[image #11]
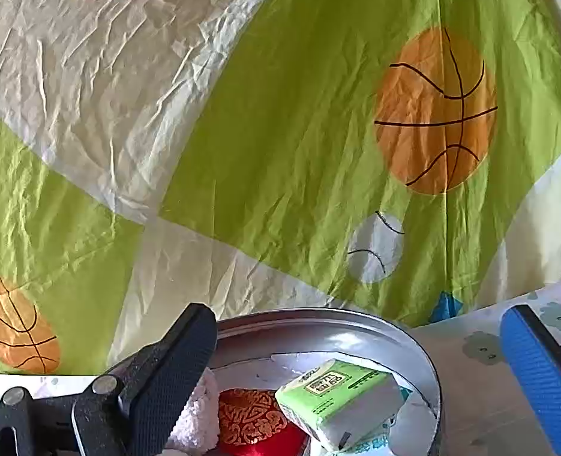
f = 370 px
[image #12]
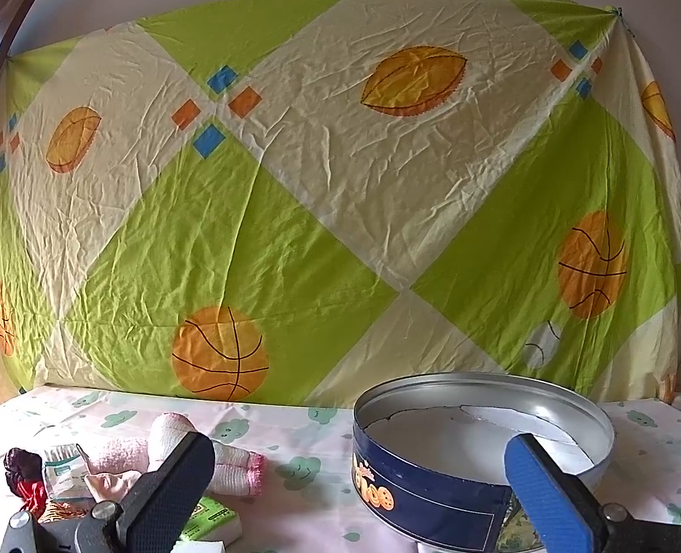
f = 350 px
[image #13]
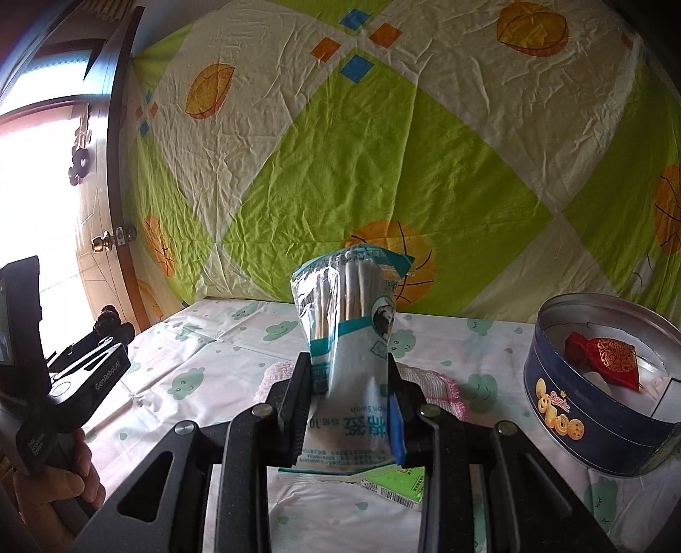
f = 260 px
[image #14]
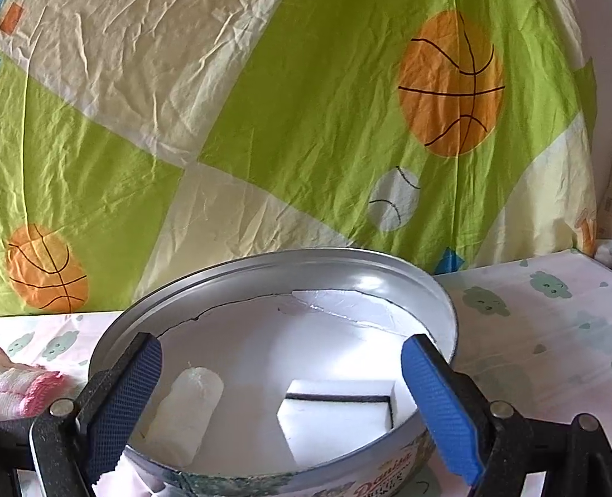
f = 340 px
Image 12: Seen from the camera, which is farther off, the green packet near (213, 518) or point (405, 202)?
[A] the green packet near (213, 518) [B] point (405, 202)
[B]
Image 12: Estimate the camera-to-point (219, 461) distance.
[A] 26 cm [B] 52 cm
[A]
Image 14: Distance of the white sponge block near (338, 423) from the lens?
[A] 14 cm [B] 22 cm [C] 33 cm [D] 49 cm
[A]
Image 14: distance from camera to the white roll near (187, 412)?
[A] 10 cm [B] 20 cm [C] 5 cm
[B]
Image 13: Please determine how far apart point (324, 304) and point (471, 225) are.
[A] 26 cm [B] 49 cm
[A]
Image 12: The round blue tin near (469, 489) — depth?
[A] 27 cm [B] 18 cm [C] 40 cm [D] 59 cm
[B]
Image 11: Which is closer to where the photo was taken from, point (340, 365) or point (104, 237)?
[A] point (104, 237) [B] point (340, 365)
[B]
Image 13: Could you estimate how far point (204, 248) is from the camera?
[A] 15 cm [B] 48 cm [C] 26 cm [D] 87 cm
[B]
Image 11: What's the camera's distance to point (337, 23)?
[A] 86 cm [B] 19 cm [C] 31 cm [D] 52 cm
[C]
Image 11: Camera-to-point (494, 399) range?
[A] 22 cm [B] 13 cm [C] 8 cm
[A]
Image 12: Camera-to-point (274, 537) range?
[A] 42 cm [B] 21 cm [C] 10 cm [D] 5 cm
[B]
